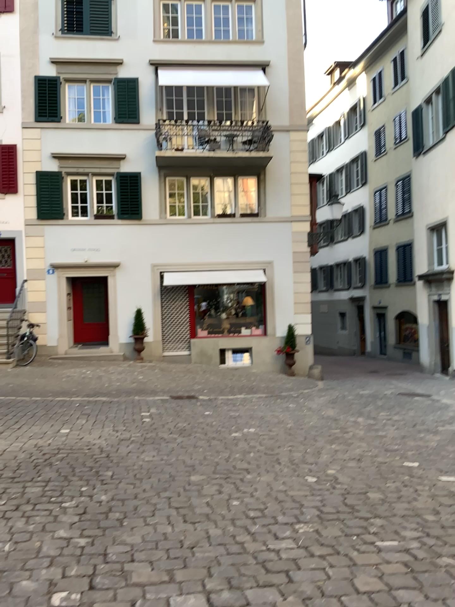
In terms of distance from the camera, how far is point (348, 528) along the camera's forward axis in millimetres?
3021

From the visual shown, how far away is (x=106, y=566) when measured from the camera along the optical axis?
2.56m

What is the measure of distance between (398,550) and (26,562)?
198 cm

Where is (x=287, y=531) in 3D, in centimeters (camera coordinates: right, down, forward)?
(36, 138, 298)

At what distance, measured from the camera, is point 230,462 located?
14.2 ft

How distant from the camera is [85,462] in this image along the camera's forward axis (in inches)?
169

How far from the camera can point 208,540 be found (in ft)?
9.38

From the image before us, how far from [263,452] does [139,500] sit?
1482 mm

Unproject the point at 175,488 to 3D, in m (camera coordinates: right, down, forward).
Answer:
(-0.37, 1.40, 3.69)

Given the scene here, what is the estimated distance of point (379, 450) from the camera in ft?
15.3

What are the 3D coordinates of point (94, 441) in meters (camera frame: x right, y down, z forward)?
(-1.30, 1.42, 4.99)

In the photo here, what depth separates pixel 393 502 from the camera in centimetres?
345

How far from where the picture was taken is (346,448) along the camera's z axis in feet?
15.5

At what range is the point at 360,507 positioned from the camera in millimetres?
3355
